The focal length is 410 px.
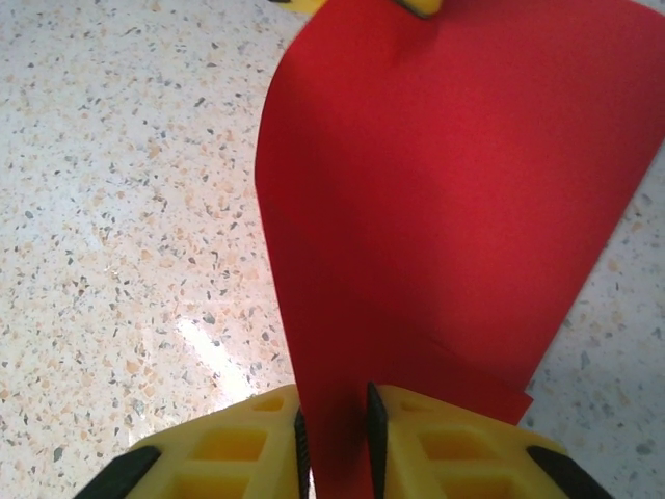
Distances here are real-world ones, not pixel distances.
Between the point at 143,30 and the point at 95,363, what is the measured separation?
0.417 ft

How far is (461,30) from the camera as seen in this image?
124 mm

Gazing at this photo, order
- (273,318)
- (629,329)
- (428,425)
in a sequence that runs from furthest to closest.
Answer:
(273,318) > (629,329) > (428,425)

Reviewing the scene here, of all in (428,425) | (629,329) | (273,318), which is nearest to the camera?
(428,425)

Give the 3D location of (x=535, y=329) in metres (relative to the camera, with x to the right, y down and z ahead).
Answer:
(0.054, 0.020, 0.107)

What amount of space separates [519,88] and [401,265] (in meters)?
0.061

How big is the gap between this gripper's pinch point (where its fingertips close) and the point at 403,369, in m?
0.024

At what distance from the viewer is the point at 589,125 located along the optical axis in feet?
0.361

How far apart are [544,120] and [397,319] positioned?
0.229 feet

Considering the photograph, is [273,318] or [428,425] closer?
[428,425]

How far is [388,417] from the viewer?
72 mm

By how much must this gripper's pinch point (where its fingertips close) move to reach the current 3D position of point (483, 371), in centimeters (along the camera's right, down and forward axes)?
(3.9, -0.3, 1.6)

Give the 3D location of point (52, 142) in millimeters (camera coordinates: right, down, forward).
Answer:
(-113, -44, 161)

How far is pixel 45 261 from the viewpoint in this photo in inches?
6.04

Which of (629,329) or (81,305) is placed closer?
(629,329)

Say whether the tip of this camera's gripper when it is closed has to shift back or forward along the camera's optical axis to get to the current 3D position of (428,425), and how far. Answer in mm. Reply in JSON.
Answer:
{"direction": "back", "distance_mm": 23}

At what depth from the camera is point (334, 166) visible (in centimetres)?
12.9

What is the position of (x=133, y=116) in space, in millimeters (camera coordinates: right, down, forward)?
(-76, -52, 153)

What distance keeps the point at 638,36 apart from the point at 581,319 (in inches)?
3.10

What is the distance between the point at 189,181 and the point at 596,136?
126 mm

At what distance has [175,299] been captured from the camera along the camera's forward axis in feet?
0.448

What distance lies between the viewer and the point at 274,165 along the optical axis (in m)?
0.134

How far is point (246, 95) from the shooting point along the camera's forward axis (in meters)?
0.141

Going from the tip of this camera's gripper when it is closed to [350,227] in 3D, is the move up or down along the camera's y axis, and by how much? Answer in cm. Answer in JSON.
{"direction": "up", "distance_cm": 4.3}

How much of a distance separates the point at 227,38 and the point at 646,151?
0.138 metres

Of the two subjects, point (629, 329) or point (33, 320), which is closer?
point (629, 329)

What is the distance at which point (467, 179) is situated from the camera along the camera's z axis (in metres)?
0.117
